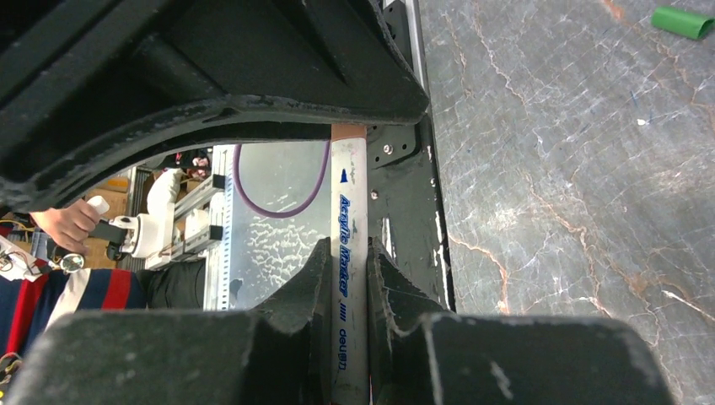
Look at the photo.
point column 525, row 80 vs the white pen seen at column 348, row 211 closest	the white pen seen at column 348, row 211
point column 563, row 254 vs point column 683, row 342 farther	point column 563, row 254
depth of point column 416, row 32	411 millimeters
depth reading for point column 422, row 21	405 millimeters
point column 416, row 32 distance from the white pen seen at column 348, row 211	358 millimeters
point column 422, row 21 distance from point column 525, row 80	157 millimeters
point column 303, row 154 depth from viewpoint	545 millimeters
distance camera to point column 434, row 40	388 millimeters
